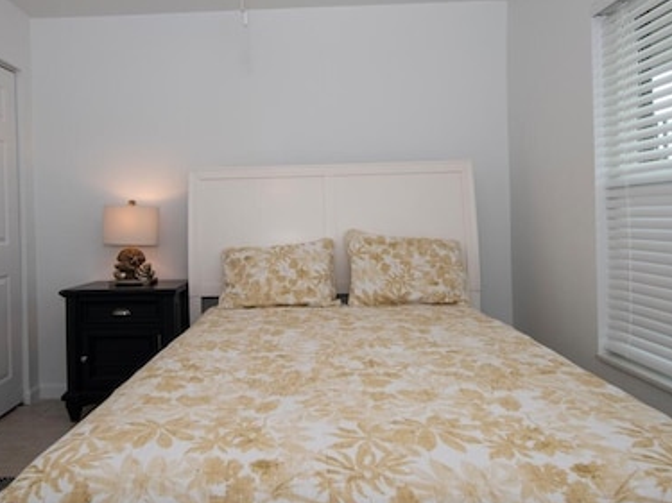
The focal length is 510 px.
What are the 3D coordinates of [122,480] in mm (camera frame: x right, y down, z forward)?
(-395, 420, 918)

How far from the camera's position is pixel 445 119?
3162 mm

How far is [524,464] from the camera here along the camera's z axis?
3.29 feet

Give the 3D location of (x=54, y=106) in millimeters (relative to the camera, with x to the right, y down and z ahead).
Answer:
(-1807, -931, 2992)

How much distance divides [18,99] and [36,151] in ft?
1.10

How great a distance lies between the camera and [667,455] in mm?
1049

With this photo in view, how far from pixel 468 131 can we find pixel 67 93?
2.54 meters

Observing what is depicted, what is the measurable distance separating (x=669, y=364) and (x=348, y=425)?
1.44 m

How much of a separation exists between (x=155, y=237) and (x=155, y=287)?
0.32m

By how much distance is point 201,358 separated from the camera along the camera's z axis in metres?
1.64

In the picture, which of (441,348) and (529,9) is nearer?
(441,348)

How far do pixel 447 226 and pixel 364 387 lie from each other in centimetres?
177

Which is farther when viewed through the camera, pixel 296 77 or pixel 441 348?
pixel 296 77

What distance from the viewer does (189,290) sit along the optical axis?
115 inches

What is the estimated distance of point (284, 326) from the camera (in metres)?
2.11

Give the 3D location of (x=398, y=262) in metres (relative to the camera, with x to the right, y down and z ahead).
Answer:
(0.30, 0.05, 2.63)

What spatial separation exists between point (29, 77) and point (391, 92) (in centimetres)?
229

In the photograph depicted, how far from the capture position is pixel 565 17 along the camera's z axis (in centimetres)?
249

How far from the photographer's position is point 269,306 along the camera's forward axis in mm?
2529

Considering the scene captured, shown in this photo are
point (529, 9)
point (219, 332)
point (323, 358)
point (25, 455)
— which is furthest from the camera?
point (529, 9)

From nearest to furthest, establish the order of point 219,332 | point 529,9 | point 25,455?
point 219,332, point 25,455, point 529,9

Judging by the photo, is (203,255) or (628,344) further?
(203,255)

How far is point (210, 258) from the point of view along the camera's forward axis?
291cm
